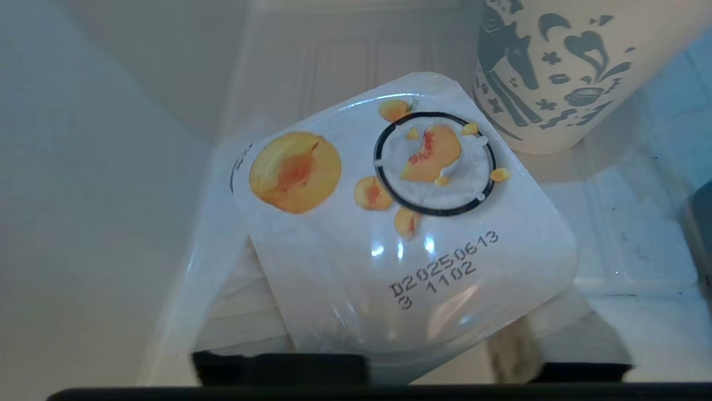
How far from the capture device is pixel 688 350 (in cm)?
11.4

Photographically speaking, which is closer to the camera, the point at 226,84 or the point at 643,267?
the point at 643,267

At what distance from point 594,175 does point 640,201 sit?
0.018 meters

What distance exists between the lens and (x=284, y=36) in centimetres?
18.5

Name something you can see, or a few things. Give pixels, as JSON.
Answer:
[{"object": "cup", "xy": [400, 223]}]

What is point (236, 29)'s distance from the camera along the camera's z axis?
0.583 ft

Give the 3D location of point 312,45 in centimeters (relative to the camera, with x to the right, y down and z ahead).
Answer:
(-2.3, -8.0, 18.2)

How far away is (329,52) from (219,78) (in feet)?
0.175

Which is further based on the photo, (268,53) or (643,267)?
(268,53)

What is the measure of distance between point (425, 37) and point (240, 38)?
0.092 meters

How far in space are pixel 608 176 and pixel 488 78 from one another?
0.200 feet

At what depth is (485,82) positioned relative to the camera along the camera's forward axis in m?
0.133

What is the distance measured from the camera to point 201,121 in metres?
0.152

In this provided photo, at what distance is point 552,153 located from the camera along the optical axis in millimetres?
145

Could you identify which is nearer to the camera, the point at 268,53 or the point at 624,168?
the point at 624,168

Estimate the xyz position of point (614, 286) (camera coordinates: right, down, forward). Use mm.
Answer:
(88, 28, 123)

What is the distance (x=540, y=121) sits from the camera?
125mm

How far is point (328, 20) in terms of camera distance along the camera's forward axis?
18.7 centimetres
